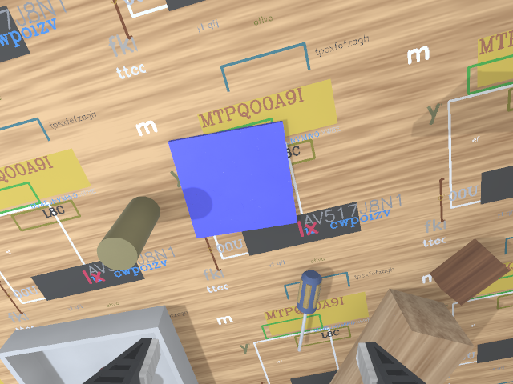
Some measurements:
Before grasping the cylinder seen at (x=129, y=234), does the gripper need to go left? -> yep
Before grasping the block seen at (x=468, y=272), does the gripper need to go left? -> nope
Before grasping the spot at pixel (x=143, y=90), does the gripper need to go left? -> yep
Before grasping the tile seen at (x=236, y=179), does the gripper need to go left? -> yep
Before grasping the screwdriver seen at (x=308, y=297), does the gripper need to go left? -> nope
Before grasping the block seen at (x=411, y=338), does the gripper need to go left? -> nope
